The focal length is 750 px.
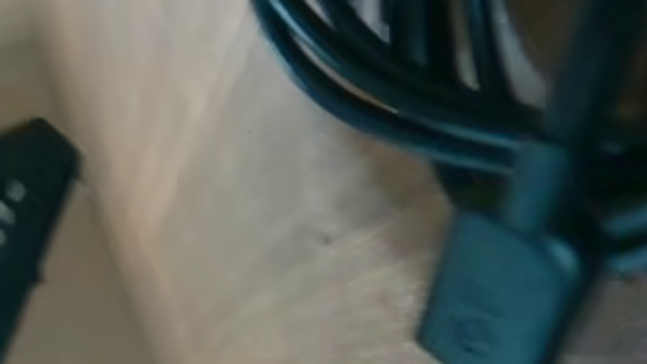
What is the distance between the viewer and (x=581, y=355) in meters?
0.163

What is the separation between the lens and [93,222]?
3.147ft

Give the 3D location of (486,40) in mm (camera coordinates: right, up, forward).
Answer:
(29, 26, 152)

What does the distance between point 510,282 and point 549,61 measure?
77 mm

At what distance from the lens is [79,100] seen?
73.4 centimetres

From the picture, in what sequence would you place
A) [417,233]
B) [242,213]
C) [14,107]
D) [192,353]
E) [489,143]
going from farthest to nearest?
[14,107] > [192,353] > [242,213] > [417,233] > [489,143]

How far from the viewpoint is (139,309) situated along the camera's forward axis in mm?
865

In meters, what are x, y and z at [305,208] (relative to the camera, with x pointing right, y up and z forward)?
(-0.007, -0.010, 0.275)

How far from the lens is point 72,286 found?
3.052 feet

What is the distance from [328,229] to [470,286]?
180 millimetres

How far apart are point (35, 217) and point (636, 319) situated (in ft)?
0.392

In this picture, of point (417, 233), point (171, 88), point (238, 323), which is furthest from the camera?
point (238, 323)

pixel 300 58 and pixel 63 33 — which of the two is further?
pixel 63 33

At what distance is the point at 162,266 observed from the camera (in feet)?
1.972

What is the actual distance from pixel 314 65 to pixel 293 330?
0.664ft

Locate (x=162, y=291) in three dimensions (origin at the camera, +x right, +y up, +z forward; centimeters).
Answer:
(-14.2, -9.6, 64.3)

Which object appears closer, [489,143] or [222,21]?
[489,143]

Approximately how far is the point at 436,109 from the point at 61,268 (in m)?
0.884

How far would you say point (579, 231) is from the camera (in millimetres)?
76

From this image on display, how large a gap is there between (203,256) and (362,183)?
24.4 centimetres

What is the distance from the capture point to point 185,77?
1.193ft

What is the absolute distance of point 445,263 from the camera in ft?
0.276

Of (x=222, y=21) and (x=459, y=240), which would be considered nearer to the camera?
(x=459, y=240)
